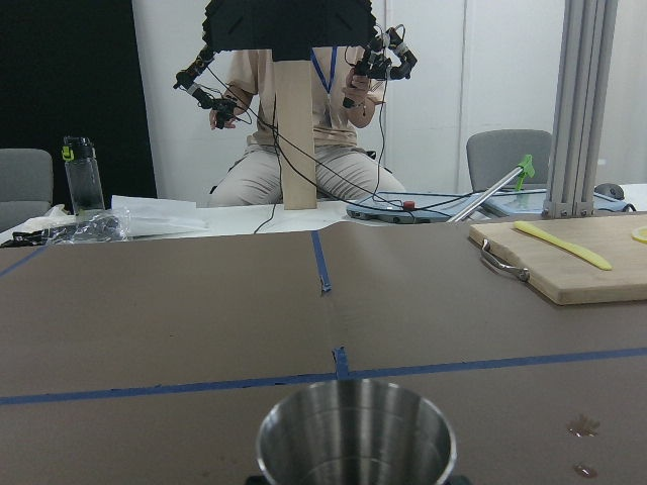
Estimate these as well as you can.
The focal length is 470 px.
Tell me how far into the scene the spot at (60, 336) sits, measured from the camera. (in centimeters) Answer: About 42.1cm from the camera.
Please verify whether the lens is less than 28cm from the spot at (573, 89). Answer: Nope.
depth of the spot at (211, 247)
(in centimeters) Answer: The camera is 66.5cm from the spot at (211, 247).
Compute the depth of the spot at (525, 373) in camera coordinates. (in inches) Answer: It's roughly 13.3in from the lens.
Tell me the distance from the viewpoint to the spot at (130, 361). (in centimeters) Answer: It's about 37.6cm away.
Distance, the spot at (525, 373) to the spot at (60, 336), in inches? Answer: That's roughly 15.4in.
